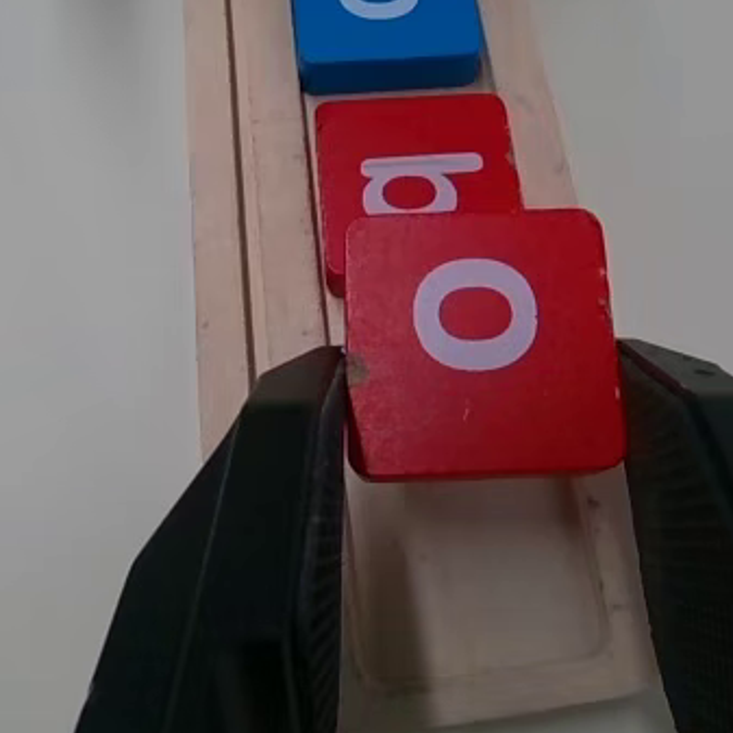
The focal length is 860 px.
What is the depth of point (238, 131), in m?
0.14
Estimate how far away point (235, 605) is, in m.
0.06
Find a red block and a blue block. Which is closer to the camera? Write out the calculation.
Red block: at (479, 318), depth: about 9.5 cm
Blue block: at (388, 20), depth: about 13.2 cm
Depths: 9.5 < 13.2
Answer: red block
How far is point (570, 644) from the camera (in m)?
0.11
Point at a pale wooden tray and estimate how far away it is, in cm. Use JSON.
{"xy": [494, 597], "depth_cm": 10.8}
